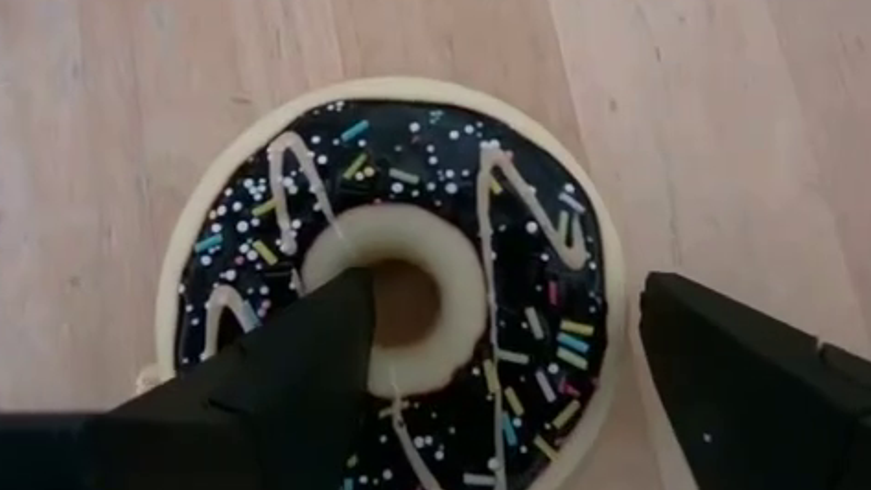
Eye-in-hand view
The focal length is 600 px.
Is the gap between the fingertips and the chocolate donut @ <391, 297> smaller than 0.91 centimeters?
no
